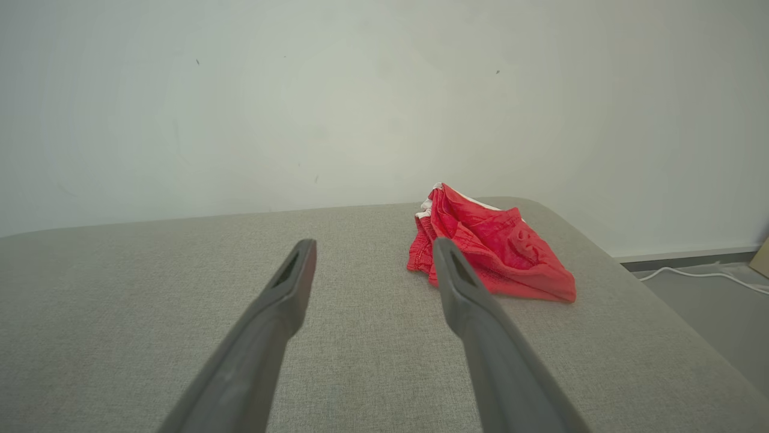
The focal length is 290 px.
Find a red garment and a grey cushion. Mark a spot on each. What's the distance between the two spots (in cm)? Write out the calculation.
Red garment: pixel (519, 268), depth ≈ 29.5 cm
Grey cushion: pixel (127, 295), depth ≈ 30.9 cm
Difference across the image ≈ 41.6 cm
Depth difference = 30.9 - 29.5 = 1.4 cm
Distance = sqrt(difference across the image^2 + depth difference^2) = sqrt(41.6^2 + 1.4^2) = 41.6 cm
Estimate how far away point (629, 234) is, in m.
0.760
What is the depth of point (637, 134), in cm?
63.2
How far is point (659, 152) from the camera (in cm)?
65.6
